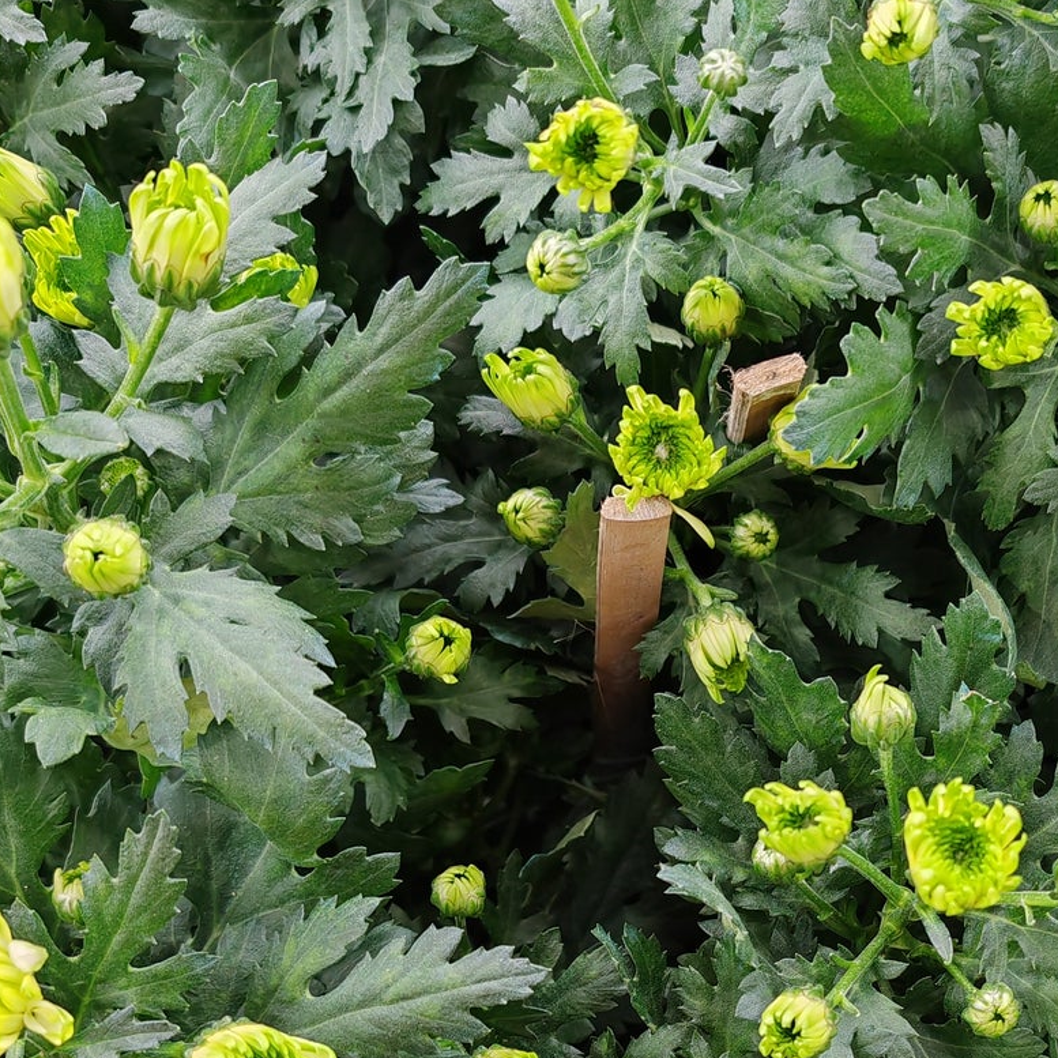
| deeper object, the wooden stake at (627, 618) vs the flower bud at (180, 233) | The wooden stake |
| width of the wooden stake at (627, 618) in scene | 2 cm |
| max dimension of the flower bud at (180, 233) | 4 cm |
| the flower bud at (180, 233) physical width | 3 cm |
